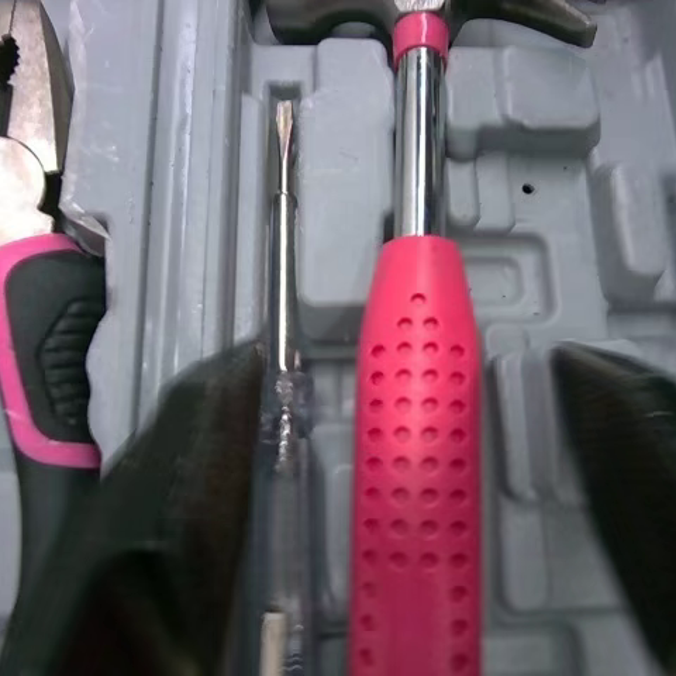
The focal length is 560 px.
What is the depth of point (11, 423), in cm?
9.8
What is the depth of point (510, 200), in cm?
12.4
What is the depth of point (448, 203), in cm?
12.2
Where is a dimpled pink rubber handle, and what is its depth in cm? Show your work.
Location: (416, 517)
Edge pixels: (356, 455), (478, 457)
Size in pixels = √((478 - 356)² + (457 - 455)²) = 122 px
True size ≈ 2.0 cm
Distance from the camera = focal length · true size / size in pixels = 560 · 2.0 / 122 = 9.2 cm
